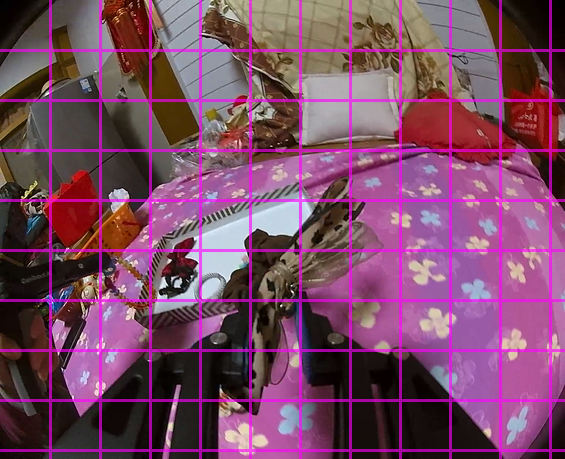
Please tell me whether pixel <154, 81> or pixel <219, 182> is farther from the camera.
pixel <154, 81>
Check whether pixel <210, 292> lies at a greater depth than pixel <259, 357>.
Yes.
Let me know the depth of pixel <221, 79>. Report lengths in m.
0.924
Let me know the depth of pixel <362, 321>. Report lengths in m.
0.213
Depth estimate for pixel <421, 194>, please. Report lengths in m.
0.325
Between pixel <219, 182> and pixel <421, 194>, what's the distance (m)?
0.600
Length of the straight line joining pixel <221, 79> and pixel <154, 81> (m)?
0.535
